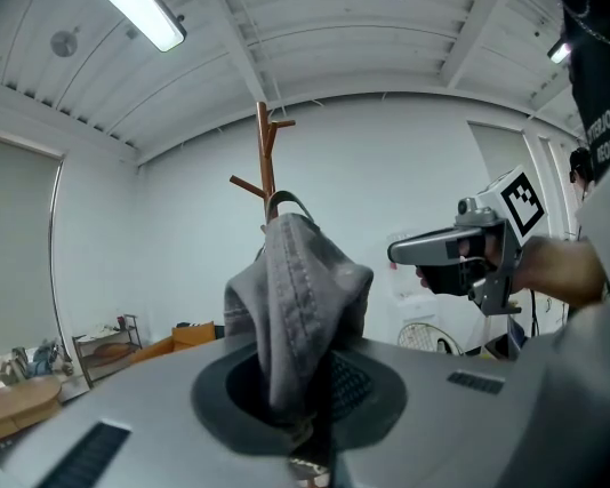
Of the point at (x=342, y=177) and the point at (x=417, y=296), the camera is closer to the point at (x=417, y=296).
The estimated depth of the point at (x=367, y=223) from the camera is 1.41 m.
Ranking the point at (x=398, y=142) and the point at (x=155, y=215) by depth, the farther comes out as the point at (x=155, y=215).
The point at (x=192, y=273) lies at roughly 1.56 m from the camera.
The camera is separated from the point at (x=159, y=335) by 1.54 m.
distance from the point at (x=398, y=142) to the point at (x=159, y=335) is roughly 3.38 m
